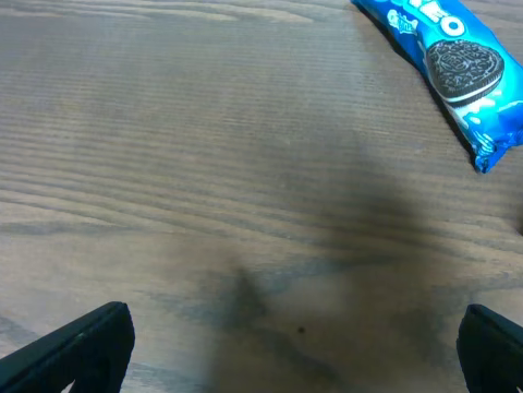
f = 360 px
[INFO] required lateral move for the blue Oreo packet at 501,107: Right.
[INFO] the blue Oreo packet at 501,107 depth (from camera): 18.2 cm.
[INFO] the blue Oreo packet at 501,107 vert. offset from the tool axis, wrist cam: 3.4 cm up.
